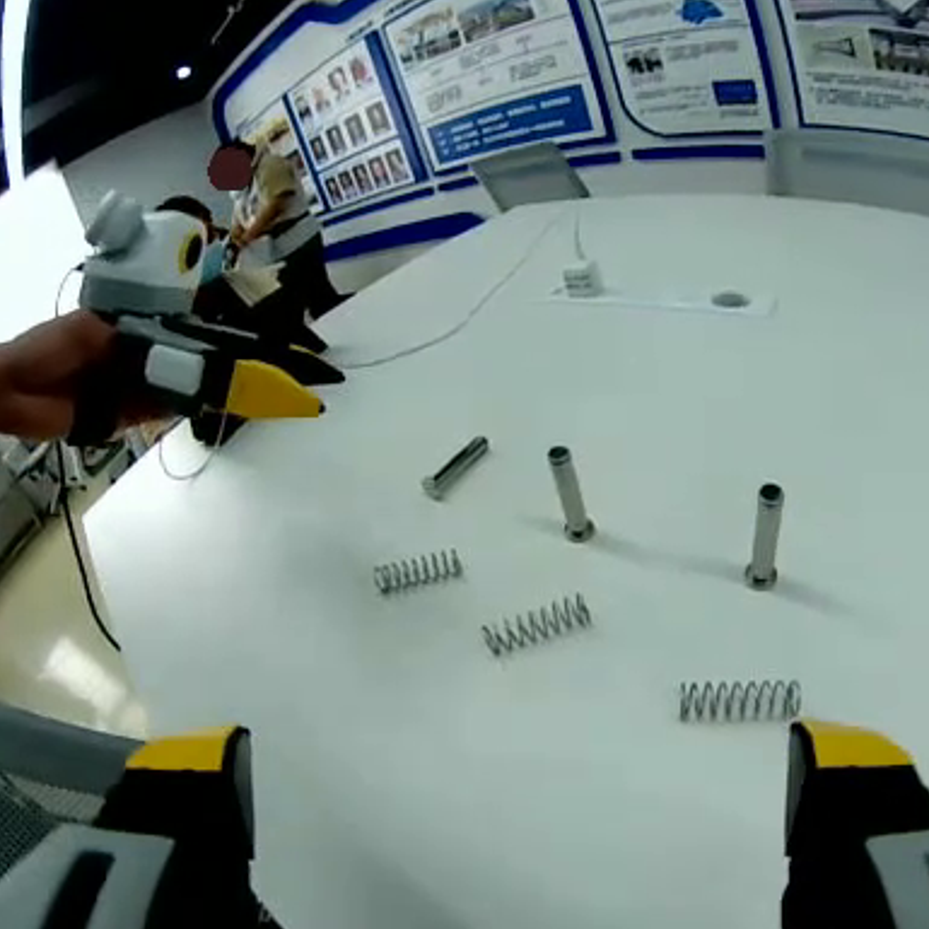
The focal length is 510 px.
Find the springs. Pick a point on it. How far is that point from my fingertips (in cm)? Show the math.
Where the fingertips would meet: pixel (536, 726), depth ~ 12.5 cm
Springs: pixel (536, 623), depth ~ 24.7 cm
Ahead = object depth - fingertip depth = 24.7 - 12.5 = 12.2 cm
Right of the fingertips ~ 0.4 cm
Down from the fingertips ~ 0.2 cm
Total distance = sqrt(ahead**2 + right**2 + down**2) = sqrt(12.2**2 + 0.4**2 + 0.2**2) = 12.2 cm
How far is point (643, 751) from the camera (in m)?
0.185
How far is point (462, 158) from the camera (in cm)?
235.6
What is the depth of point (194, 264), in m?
0.241
